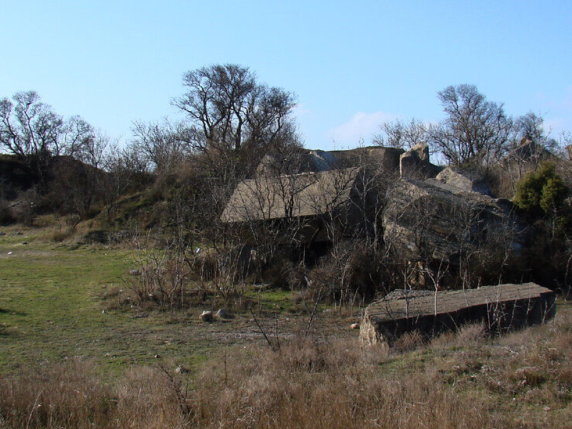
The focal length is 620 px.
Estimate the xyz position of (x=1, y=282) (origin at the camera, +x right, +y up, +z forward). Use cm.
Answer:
(-603, -144, 1297)

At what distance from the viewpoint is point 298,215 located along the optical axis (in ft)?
44.7

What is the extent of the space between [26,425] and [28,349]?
3239 mm

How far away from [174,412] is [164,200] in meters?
21.6

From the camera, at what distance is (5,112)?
1664 inches

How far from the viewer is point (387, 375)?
5709 mm

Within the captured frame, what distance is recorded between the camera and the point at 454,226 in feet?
41.5

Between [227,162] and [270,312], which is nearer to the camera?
[270,312]

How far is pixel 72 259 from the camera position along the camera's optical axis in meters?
18.1

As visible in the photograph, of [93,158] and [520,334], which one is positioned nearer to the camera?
[520,334]

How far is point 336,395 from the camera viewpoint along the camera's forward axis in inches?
192

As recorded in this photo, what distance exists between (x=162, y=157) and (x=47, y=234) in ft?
32.5

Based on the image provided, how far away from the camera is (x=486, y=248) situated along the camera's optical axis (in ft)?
39.6

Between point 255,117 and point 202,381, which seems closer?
point 202,381

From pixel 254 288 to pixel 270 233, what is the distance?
4.12 ft

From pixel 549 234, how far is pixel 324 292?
5210 mm

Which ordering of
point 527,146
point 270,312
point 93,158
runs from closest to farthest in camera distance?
point 270,312
point 527,146
point 93,158

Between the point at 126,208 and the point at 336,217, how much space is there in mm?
15189

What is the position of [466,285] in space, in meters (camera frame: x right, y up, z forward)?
(3.31, -1.30, 11.48)

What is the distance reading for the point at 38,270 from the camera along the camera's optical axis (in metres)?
15.3

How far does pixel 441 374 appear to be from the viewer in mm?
5599

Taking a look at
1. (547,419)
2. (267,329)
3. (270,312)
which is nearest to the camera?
(547,419)

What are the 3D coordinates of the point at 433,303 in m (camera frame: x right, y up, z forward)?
(2.04, -1.24, 8.70)
